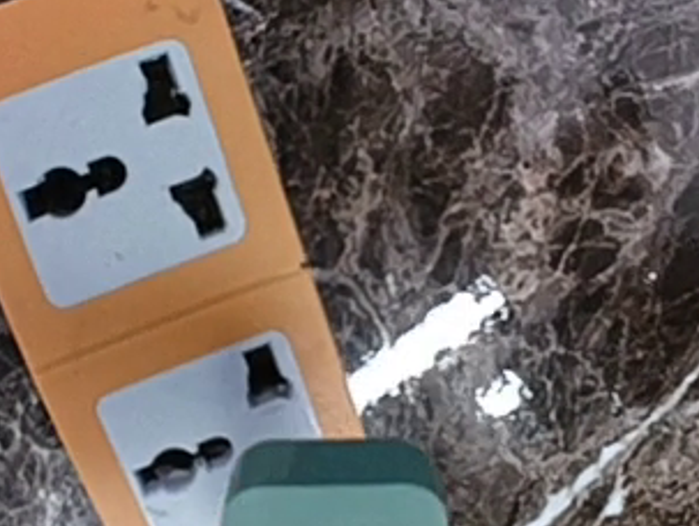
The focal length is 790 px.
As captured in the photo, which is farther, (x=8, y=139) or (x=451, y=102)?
(x=451, y=102)

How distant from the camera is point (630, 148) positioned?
178 millimetres

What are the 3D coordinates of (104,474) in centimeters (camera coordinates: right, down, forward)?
(-4.1, 3.5, 12.5)

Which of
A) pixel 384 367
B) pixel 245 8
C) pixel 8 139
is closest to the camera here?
pixel 8 139

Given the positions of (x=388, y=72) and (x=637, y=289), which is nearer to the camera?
(x=388, y=72)

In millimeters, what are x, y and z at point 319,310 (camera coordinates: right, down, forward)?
(-5, 8, 131)

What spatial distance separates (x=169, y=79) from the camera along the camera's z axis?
11.7 centimetres

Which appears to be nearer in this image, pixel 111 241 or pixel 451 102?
pixel 111 241

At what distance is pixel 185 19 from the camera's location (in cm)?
11.6

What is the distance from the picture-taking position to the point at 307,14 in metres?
0.152

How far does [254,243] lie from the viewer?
0.126 metres

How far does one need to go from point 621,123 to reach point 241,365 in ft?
0.349

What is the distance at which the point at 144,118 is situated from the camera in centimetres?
11.7

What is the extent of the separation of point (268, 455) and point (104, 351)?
3.9cm

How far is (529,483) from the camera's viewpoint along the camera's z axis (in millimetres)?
186

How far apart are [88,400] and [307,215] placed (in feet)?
0.194

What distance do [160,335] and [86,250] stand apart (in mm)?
18

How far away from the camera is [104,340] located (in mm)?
122

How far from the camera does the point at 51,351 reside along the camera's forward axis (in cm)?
11.9

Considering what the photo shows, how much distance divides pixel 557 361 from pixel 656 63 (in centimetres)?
7.5

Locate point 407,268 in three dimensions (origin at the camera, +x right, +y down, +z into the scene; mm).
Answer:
(12, 1, 167)

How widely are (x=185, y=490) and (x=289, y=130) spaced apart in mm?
72

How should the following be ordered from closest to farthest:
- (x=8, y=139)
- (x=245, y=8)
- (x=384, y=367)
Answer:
1. (x=8, y=139)
2. (x=245, y=8)
3. (x=384, y=367)
